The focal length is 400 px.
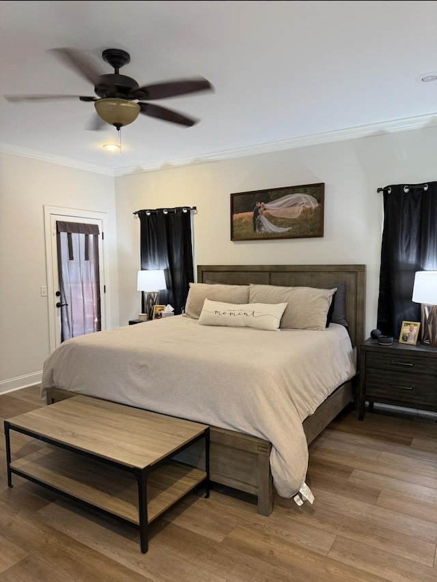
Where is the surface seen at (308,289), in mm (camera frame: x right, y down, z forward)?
(855, -13, 3783)

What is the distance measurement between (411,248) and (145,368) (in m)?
2.62

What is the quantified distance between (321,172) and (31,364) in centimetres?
386

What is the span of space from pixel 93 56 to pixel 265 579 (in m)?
2.96

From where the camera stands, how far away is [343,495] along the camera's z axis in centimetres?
245

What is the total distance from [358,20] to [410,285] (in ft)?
7.65

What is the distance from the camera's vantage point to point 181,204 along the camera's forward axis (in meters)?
5.06

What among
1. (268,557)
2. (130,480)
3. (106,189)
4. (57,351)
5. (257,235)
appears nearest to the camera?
(268,557)

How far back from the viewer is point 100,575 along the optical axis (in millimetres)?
1841

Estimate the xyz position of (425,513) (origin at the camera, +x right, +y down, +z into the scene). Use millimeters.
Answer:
(1174, 1265, 2273)

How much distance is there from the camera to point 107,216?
555 cm

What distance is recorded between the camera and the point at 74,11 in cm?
197

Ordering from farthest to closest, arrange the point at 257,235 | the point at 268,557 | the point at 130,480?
1. the point at 257,235
2. the point at 130,480
3. the point at 268,557

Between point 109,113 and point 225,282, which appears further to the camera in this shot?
point 225,282

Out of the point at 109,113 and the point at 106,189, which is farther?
the point at 106,189

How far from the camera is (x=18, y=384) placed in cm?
448

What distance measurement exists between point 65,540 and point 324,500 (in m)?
1.47

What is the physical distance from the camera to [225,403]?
2.34 meters

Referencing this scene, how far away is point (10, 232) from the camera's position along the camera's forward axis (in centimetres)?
438

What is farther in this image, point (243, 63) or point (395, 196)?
point (395, 196)

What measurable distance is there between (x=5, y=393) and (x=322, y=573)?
3742 millimetres

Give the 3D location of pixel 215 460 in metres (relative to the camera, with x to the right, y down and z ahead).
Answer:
(-0.02, 1.02, 2.40)

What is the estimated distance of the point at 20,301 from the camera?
4.49 m
